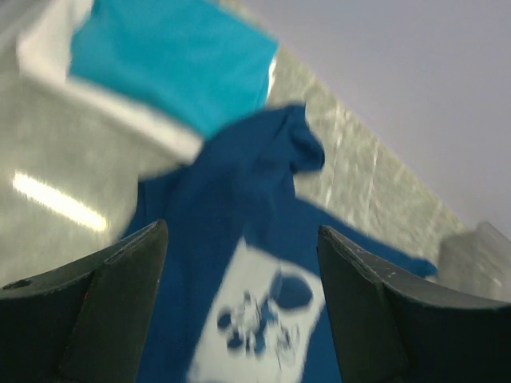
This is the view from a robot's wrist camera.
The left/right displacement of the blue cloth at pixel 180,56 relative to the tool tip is 3.5 inches to the left.
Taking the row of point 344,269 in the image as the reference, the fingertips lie above it.
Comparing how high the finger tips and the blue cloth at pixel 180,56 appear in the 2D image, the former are lower.
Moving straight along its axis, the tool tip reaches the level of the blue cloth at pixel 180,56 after 11.3 inches.
